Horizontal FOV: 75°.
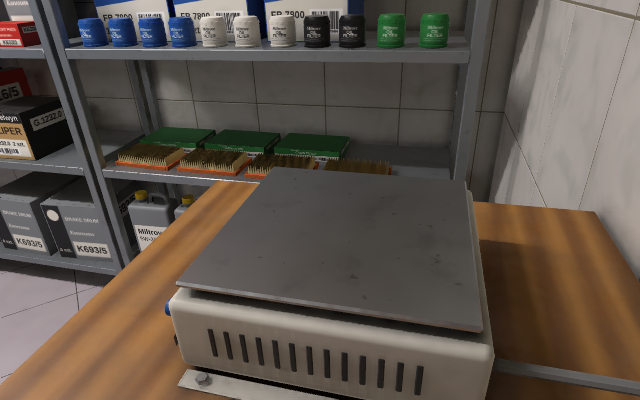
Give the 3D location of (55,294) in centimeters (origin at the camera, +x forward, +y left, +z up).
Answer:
(180.0, 113.7, -40.6)

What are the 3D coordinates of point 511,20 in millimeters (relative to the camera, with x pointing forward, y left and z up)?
(1291, -591, 554)

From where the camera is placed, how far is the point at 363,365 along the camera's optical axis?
0.316 metres

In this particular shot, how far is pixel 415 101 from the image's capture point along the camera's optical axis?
58.17 inches

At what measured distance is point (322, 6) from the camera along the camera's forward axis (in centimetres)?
115.8

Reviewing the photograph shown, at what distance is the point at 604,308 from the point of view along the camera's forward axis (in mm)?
430

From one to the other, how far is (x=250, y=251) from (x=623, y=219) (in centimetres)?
47.0

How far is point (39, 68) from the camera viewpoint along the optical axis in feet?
5.919

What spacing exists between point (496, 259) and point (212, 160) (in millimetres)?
1074

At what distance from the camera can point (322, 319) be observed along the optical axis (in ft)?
1.049

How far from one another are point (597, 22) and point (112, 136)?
1718 millimetres

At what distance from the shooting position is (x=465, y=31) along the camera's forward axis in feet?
4.282

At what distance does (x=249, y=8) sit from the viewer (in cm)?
121.1

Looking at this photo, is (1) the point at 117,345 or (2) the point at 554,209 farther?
(2) the point at 554,209

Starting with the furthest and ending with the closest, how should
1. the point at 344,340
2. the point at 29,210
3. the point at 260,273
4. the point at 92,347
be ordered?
the point at 29,210, the point at 92,347, the point at 260,273, the point at 344,340

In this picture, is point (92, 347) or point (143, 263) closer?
point (92, 347)

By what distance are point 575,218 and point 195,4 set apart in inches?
45.54

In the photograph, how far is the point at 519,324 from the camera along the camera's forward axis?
415mm

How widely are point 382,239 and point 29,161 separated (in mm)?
1632

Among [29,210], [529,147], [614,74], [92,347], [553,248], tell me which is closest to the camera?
[92,347]

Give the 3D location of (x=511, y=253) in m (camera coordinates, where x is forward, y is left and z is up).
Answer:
(0.518, -0.237, -0.066)

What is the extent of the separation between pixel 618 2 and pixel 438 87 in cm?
84.4

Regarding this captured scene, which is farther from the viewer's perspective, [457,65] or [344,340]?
[457,65]
